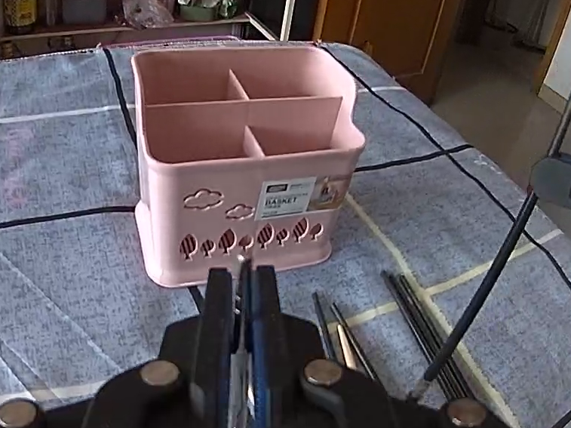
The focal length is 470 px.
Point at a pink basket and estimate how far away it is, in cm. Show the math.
Pixel: (250, 141)
Opposite edges: (139, 169), (357, 160)
Size in pixels = √((357 - 139)² + (169 - 160)²) = 218 px
Real size ≈ 14.3 cm
Depth = focal length · real size / size in pixels = 470 · 14.3 / 218 = 30.8 cm
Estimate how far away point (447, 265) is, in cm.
36.8
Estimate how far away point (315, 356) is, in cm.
8.7
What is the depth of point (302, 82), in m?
0.361
